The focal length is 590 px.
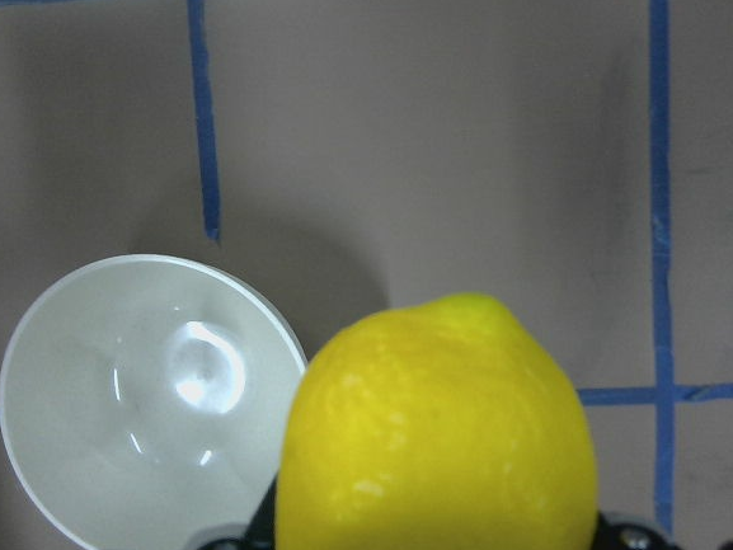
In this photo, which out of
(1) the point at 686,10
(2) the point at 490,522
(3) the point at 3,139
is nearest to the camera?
(2) the point at 490,522

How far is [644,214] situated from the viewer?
0.31 m

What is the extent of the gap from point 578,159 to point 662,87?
5.6cm

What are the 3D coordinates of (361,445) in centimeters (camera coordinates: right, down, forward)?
(-0.1, 3.1, 10.9)

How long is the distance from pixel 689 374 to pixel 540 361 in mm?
242

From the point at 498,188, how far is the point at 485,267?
43 millimetres

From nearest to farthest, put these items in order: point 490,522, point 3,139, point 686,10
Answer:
1. point 490,522
2. point 686,10
3. point 3,139

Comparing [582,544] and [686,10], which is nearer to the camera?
[582,544]

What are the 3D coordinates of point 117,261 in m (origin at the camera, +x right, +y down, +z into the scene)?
(-0.112, -0.006, 0.265)

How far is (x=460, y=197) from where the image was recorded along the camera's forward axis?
1.046 ft

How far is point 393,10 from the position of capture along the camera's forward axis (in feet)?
1.02

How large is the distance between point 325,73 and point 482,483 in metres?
0.26

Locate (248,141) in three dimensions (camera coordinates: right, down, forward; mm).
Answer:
(-65, -74, 325)

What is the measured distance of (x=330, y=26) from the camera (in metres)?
0.31

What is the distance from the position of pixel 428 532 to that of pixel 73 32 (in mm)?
335

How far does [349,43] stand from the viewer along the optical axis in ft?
1.03

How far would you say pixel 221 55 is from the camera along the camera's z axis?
0.32m

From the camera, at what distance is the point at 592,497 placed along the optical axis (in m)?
0.12

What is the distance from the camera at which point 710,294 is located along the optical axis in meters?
0.31

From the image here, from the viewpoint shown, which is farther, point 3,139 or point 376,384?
point 3,139

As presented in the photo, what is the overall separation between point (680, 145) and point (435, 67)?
0.445 feet

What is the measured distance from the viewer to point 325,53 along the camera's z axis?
1.036 feet

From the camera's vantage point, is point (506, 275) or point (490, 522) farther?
point (506, 275)
